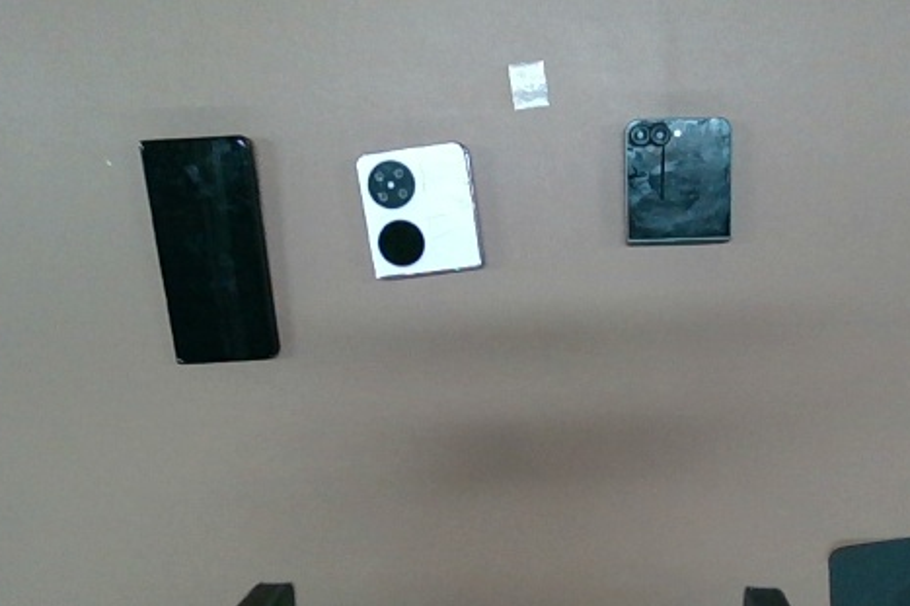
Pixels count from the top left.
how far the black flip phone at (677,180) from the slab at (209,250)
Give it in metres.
0.325 metres
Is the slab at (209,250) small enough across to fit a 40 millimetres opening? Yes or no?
No
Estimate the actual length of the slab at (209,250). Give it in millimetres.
154 millimetres
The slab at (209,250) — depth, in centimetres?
51.9 centimetres
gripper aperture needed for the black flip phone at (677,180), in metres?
0.070 metres
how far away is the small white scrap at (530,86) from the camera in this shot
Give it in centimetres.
51.0 centimetres
